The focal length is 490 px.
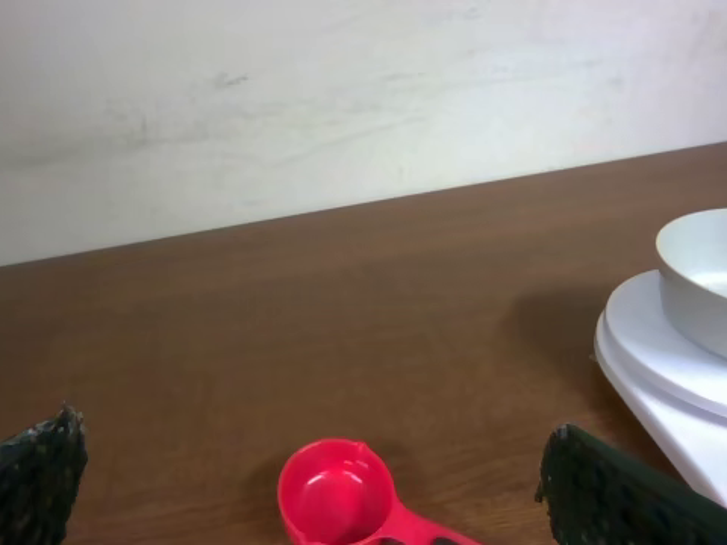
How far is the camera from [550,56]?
1.911 feet

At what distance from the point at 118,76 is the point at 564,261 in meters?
0.500

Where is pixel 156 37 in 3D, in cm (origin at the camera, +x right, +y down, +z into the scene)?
(-22.2, -25.3, 50.8)

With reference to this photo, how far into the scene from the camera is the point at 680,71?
0.614 meters

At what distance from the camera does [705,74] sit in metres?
0.621

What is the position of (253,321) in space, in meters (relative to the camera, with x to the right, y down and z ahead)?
(-0.098, 0.043, 0.427)

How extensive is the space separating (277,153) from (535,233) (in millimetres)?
306

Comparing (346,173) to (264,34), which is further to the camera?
(346,173)

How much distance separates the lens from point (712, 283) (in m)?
0.337

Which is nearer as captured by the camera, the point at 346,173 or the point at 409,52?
the point at 409,52

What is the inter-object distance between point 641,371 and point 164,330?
36.4 cm

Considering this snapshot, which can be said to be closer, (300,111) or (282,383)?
(282,383)

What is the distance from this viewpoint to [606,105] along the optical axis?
2.038 ft

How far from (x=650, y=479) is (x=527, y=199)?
0.546 meters

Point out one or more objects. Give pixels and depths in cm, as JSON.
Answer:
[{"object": "red scoop", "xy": [336, 492], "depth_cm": 27.1}, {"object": "white wall", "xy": [293, 106], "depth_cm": 56.5}]

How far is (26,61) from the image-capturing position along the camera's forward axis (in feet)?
1.632

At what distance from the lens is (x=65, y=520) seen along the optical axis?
0.084 m

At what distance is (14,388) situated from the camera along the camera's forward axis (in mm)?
378
